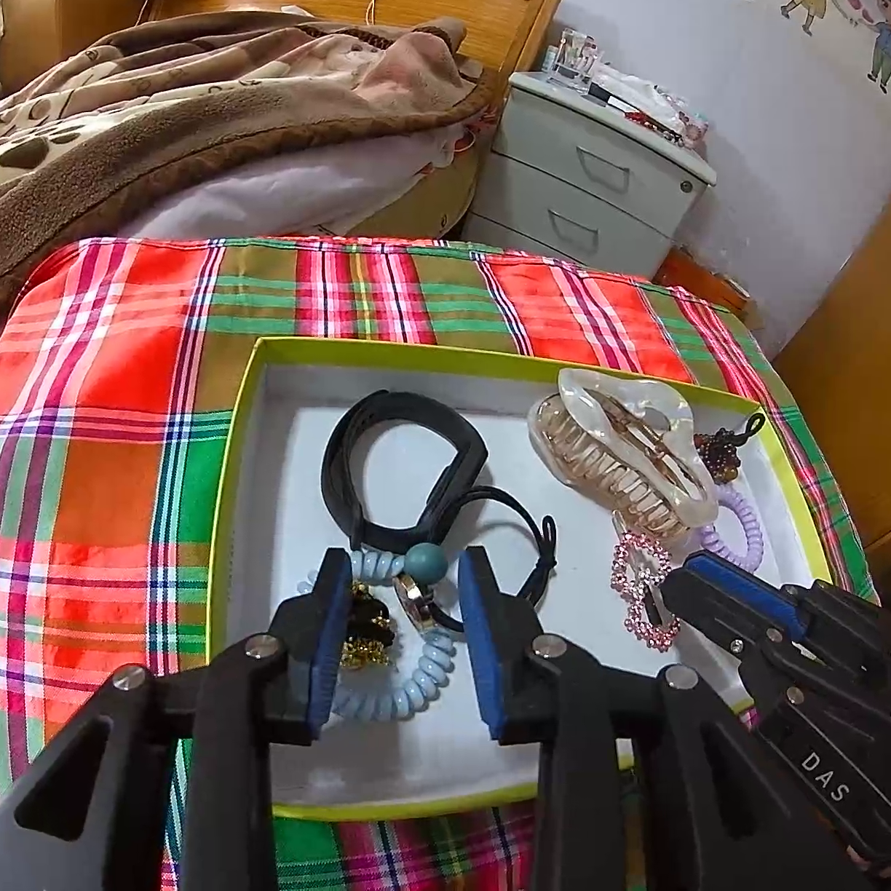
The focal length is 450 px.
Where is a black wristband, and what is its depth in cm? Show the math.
Position in the image: (374, 409)
Edges: (329, 439), (449, 504)
Apparent size = √((449 − 329)² + (504 − 439)²) = 136 px
Actual size ≈ 4.7 cm
Distance = focal length × actual size ÷ apparent size = 450 × 4.7 ÷ 136 = 15.6 cm
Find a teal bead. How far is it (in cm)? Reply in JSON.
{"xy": [427, 563], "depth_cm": 12.8}
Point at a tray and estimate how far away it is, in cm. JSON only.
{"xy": [427, 764], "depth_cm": 11.3}
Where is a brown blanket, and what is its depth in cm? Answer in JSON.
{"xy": [103, 156], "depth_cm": 25.7}
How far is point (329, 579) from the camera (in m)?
0.099
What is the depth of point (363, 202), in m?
0.478
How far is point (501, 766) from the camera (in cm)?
11.5
